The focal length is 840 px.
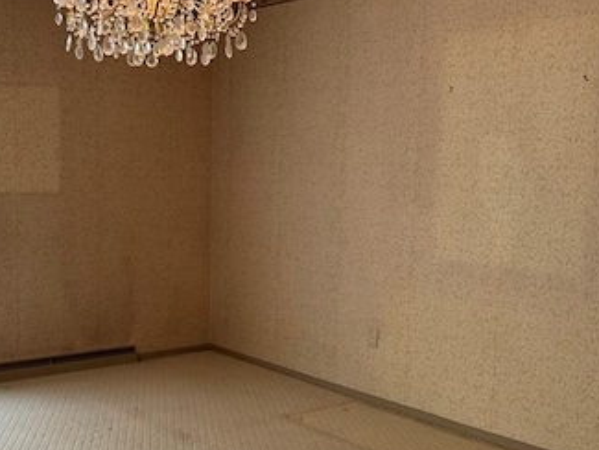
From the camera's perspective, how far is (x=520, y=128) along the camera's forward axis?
4.48 metres

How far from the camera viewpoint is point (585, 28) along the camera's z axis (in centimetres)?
422

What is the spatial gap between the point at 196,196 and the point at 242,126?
2.14 ft

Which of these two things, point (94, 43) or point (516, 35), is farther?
point (516, 35)

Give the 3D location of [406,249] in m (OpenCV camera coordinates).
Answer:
(0.62, 0.15, 5.07)

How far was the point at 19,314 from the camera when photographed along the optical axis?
5479 mm

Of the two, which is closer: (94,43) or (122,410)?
(94,43)

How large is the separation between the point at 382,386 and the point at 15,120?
291 cm

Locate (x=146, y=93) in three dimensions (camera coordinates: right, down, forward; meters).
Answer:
(-1.11, -0.95, 6.07)

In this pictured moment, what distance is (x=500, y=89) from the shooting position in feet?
15.0

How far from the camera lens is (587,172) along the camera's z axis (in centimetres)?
421

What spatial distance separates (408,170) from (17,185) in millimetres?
2518

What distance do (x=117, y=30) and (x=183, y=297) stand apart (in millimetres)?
3531

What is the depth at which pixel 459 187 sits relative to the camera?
15.6ft

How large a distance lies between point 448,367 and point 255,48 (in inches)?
104

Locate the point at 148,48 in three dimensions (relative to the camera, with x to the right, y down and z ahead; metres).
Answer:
(-0.58, -0.67, 3.20)

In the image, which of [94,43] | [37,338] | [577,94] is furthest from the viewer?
[37,338]

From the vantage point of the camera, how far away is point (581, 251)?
423 centimetres

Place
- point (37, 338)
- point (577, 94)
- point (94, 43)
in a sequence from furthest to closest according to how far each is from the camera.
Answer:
point (37, 338), point (577, 94), point (94, 43)

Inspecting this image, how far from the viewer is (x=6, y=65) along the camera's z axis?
5341 mm

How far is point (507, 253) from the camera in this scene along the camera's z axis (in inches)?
179

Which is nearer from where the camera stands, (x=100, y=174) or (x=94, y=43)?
(x=94, y=43)

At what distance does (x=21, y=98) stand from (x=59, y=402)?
2.01 meters
